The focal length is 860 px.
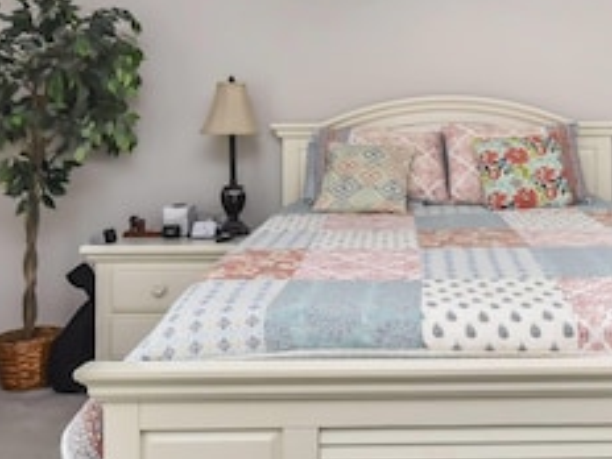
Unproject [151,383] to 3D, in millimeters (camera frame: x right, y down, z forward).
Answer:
(-279, 292, 1679)

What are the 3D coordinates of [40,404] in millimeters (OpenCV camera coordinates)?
(-1021, 701, 3612)

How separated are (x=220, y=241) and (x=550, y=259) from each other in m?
1.93

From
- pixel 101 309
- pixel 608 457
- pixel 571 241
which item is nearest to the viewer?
pixel 608 457

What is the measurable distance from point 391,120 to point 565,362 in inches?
97.7

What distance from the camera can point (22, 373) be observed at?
3.81 m

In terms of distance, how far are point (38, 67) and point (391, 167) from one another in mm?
1498

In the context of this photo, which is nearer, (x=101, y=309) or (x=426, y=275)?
(x=426, y=275)

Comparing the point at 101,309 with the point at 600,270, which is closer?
the point at 600,270

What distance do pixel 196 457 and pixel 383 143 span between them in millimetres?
2132

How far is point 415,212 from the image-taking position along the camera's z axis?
130 inches

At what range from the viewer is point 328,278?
6.49ft

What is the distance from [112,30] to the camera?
3843mm

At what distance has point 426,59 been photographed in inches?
159

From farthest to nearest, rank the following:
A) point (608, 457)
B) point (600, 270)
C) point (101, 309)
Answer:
point (101, 309) → point (600, 270) → point (608, 457)

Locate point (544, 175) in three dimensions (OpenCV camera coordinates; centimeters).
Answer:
(97, -22, 340)

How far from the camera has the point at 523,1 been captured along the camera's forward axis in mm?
3988

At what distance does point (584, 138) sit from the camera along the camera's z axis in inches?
152

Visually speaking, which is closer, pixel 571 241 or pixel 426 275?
pixel 426 275

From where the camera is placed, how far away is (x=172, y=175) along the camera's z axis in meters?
4.22

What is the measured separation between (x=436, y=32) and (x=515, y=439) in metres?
2.76

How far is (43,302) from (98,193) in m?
0.57

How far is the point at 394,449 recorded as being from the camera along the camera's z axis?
5.49ft
